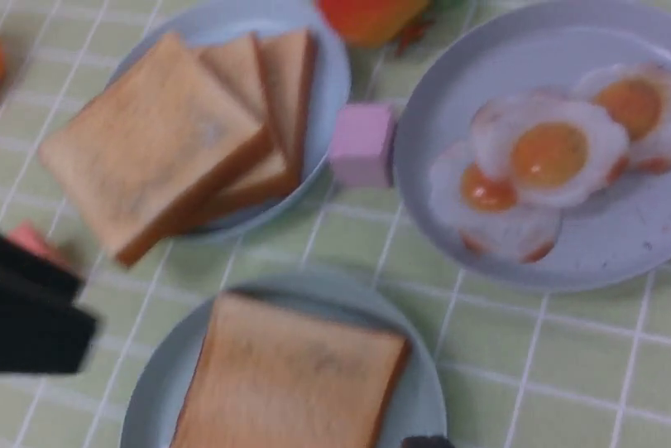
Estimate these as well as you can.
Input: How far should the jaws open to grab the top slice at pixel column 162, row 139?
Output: approximately 11.6 centimetres
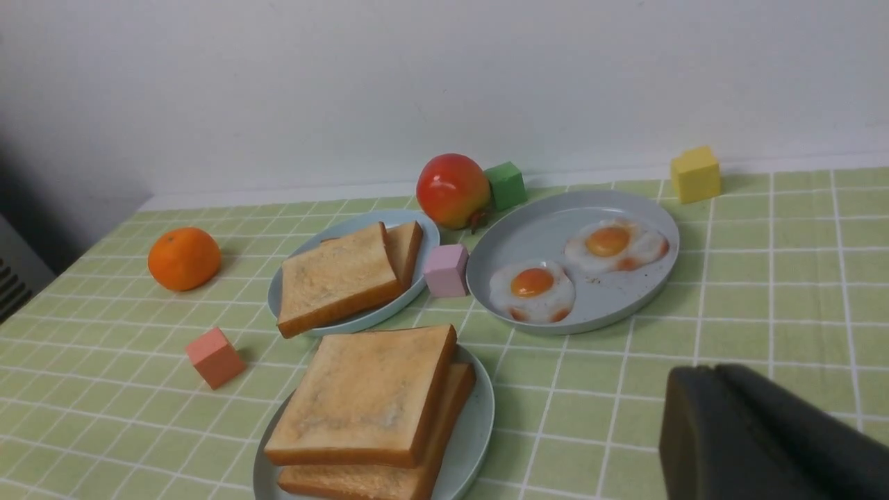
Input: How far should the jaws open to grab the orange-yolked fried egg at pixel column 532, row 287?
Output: approximately 7.6 centimetres
